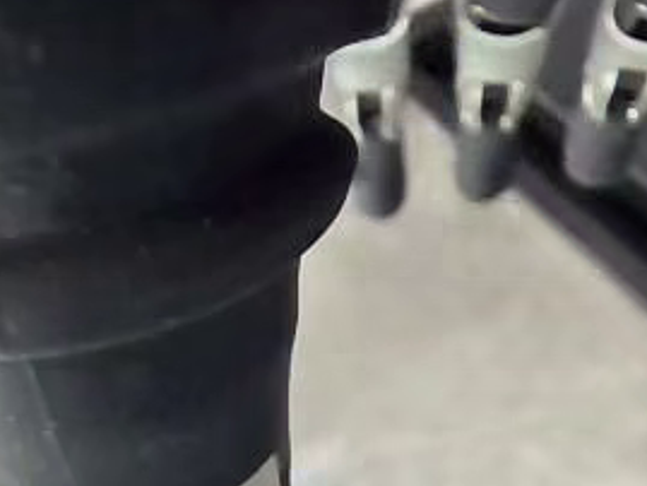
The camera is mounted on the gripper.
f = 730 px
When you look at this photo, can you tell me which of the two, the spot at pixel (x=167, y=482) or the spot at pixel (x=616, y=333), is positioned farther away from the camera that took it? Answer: the spot at pixel (x=616, y=333)
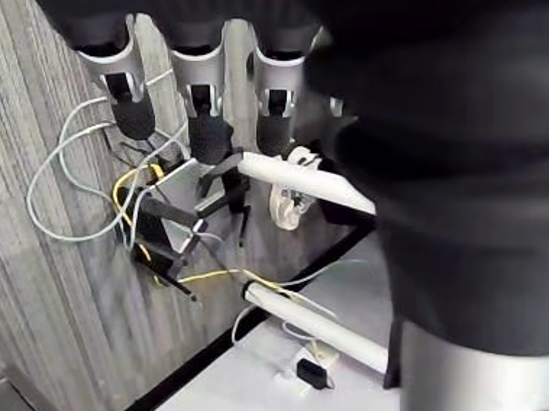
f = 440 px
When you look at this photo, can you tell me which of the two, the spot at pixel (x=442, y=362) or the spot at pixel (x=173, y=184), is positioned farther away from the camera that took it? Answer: the spot at pixel (x=173, y=184)
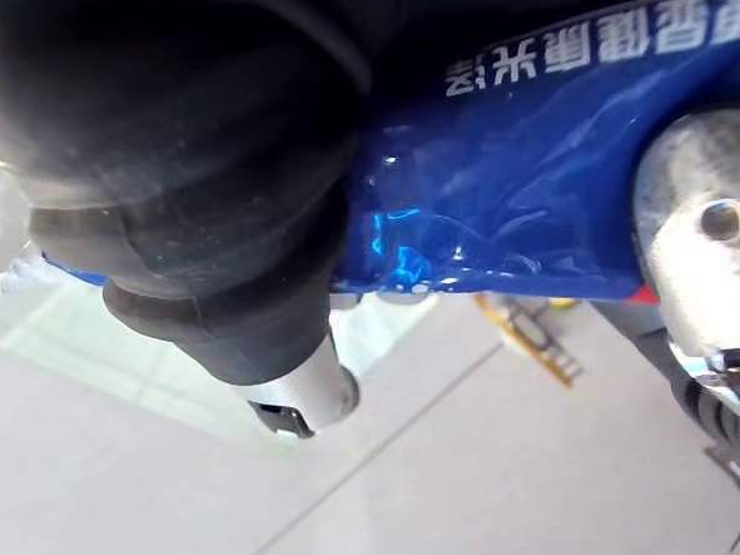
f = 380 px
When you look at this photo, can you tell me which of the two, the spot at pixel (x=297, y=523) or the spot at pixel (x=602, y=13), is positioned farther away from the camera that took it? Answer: the spot at pixel (x=297, y=523)
